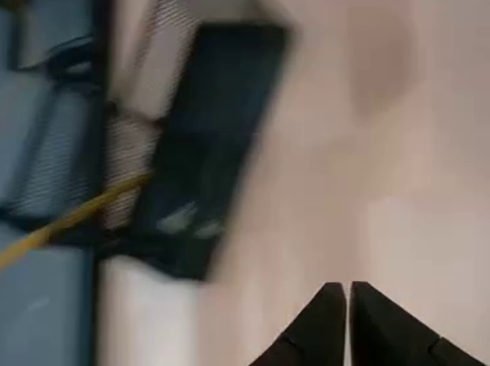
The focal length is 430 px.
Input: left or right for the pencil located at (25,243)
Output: left
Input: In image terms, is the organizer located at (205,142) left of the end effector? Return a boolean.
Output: true
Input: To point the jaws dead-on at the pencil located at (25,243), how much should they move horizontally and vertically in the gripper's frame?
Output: left: 17.6 cm, down: 3.9 cm
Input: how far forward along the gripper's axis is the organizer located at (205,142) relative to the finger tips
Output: 20.9 cm
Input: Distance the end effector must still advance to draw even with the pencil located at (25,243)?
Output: 13.5 cm
